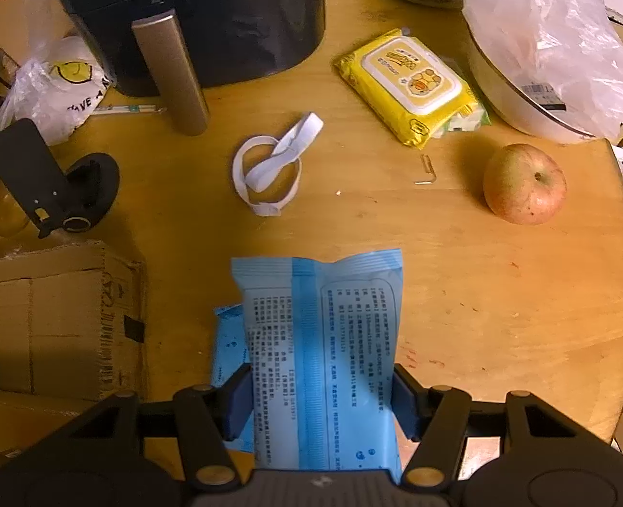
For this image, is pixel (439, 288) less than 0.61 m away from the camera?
yes
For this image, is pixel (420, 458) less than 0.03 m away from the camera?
no
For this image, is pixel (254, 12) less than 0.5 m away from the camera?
yes
